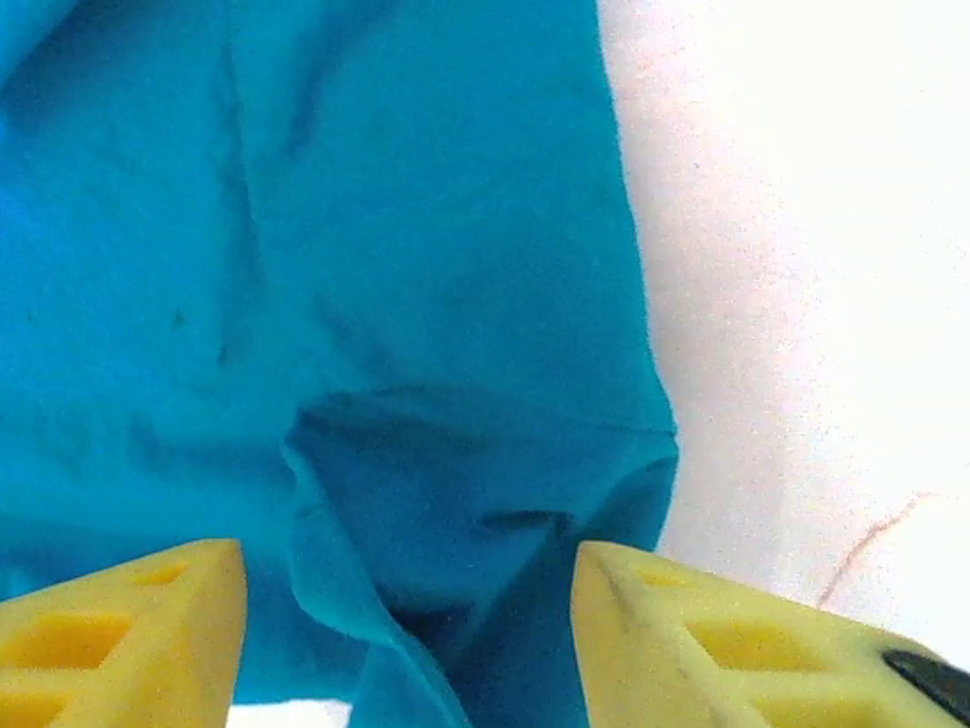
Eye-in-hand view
Input: Give me the side offset to the t-shirt at (439, 487), measured from the fingertips.
Output: It comes to 0.7 centimeters to the right.
Input: Tell me how far into the scene the t-shirt at (439, 487) sits, measured from the camera.
Output: I'd estimate 14.7 centimeters.
